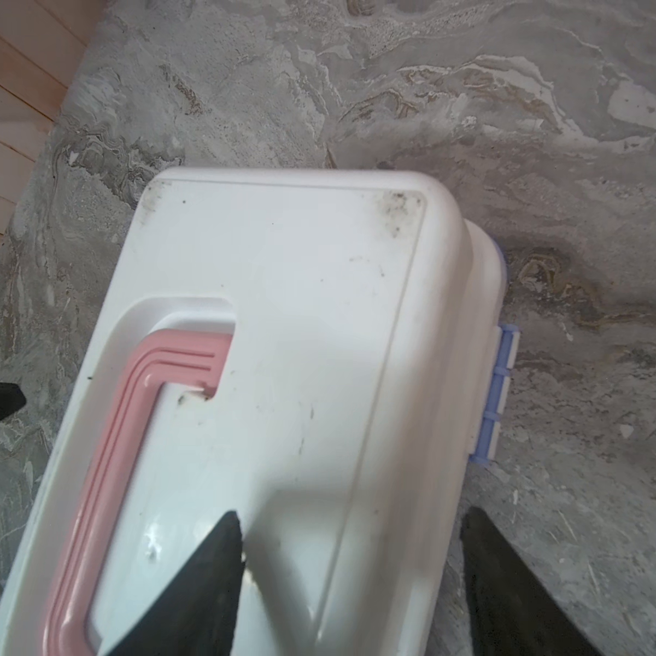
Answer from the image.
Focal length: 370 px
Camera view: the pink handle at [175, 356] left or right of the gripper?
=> I'd say left.
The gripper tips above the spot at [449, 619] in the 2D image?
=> Yes.
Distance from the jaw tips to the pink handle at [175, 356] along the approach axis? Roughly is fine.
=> Approximately 5 cm.
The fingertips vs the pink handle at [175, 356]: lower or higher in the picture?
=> The fingertips are lower in the picture.
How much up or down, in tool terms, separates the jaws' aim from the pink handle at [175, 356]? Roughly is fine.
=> It's 2 cm up.
